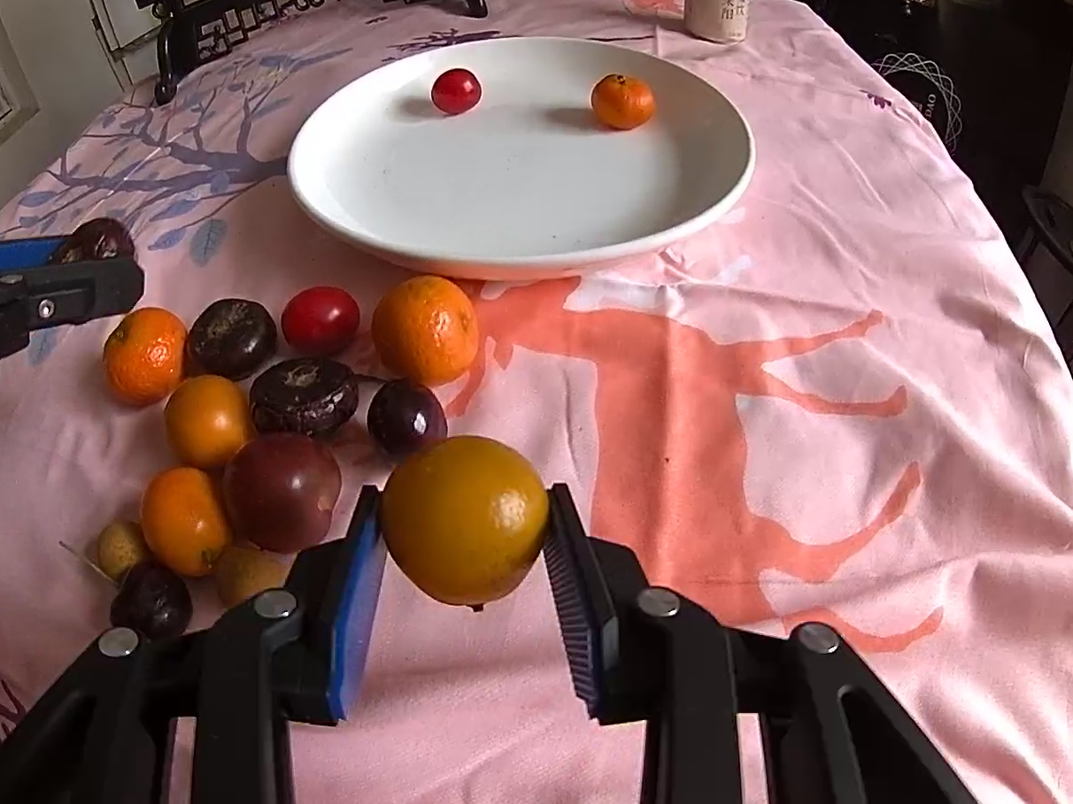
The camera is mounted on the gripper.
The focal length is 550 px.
1. In image coordinates where x increases rightward, what sign, negative or positive, does the horizontal displacement from the small red tomato at (457, 91) to the small mandarin at (622, 103) have?
(a) positive
(b) negative
(a) positive
2. When shrinking the frame from the left edge only, which survives the crop longest, the small mandarin at (622, 103) or the small red tomato at (457, 91)?
(a) the small red tomato
(b) the small mandarin
(b) the small mandarin
3. If two balls were rolled at equal speed straight from the camera, one to the small red tomato at (457, 91) and one to the yellow-orange fruit at (464, 517), which object would be hit first, the small red tomato at (457, 91) or the yellow-orange fruit at (464, 517)?
(a) the small red tomato
(b) the yellow-orange fruit
(b) the yellow-orange fruit
4. With y pointing up, when moving the mouse from the yellow-orange fruit at (464, 517) to the small mandarin at (622, 103), is the vertical offset negative or positive?
(a) negative
(b) positive
(b) positive
5. If the yellow-orange fruit at (464, 517) were perfectly sharp in this shot, would any blur on the small mandarin at (622, 103) come from it being in front of the focus or behind the focus?
(a) in front of the focus
(b) behind the focus
(b) behind the focus
